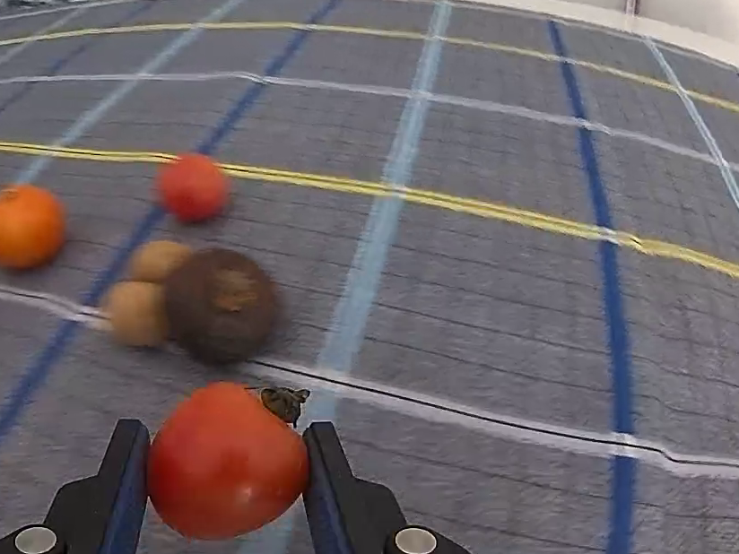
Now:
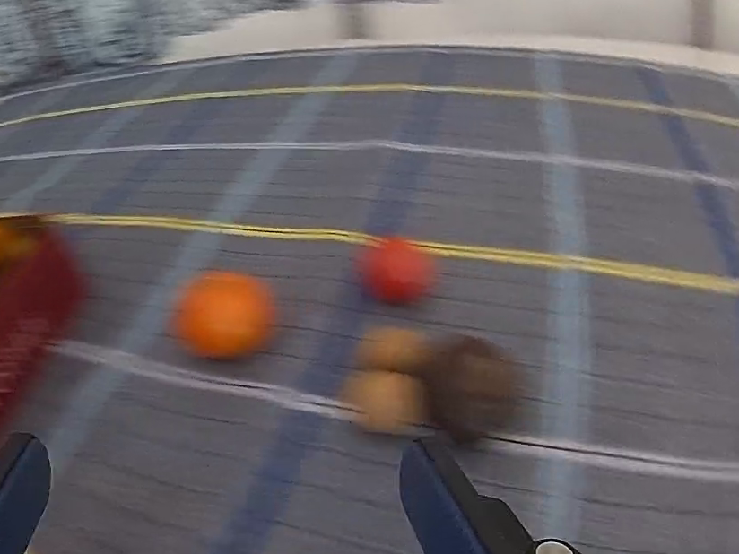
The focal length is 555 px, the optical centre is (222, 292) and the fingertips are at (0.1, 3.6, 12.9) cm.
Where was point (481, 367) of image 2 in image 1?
[229, 281]
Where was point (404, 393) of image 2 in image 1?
[145, 302]
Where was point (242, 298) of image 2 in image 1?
[30, 211]
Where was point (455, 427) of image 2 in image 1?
[206, 345]
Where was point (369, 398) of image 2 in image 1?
[117, 307]
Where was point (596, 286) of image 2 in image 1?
[419, 217]
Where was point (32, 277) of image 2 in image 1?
out of view
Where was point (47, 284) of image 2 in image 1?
out of view
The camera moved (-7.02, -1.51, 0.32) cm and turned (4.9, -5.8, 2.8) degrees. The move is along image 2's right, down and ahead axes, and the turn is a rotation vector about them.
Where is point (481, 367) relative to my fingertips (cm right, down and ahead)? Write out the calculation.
In image 1: (229, 281)
Lens distortion: too large to triangulate
Depth by eye: about 17.7 cm
Right of the camera: about 9.1 cm
Down from the camera: about 2.6 cm
From the fingertips = (right, down, depth) - fingertips = (9.1, 2.6, 17.7) - (0.1, 3.6, 12.9) = (9.0, -1.0, 4.8) cm
Would closing now pinch that exact spot? no
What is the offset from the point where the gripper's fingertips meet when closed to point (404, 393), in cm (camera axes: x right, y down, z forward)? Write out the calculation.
In image 1: (145, 302)
Lens distortion: small
Without the rotation = (145, 302) rotated by (-4.9, 5.8, -2.8) degrees = (203, 352)
Shift in x = 203 - 404 = -201 px
Pixels from centre = 203 - 222 = -19 px
Depth = (focal length * move right - pixels from centre * move ahead) / shift = (555 * (-7.02) - (-19) * 0.32) / (-201) = (-3896.1 - (-6.08)) / (-201) = -3890.02 / (-201) = 19.4 cm
Right of the camera: about 6.7 cm
Down from the camera: about 3.7 cm
From the fingertips = (right, down, depth) - fingertips = (6.7, 3.7, 19.4) - (0.1, 3.6, 12.9) = (6.6, 0.1, 6.5) cm
Would closing now pinch that exact spot? no
